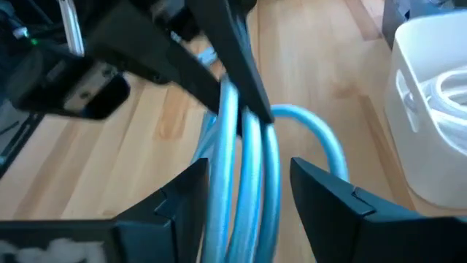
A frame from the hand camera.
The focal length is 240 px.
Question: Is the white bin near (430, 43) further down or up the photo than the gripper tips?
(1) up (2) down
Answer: (1) up

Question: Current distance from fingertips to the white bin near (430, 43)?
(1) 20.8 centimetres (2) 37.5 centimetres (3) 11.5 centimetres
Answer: (1) 20.8 centimetres

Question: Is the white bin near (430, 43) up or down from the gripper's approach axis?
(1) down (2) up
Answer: (2) up

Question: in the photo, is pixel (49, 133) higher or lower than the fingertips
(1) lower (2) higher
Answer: (2) higher

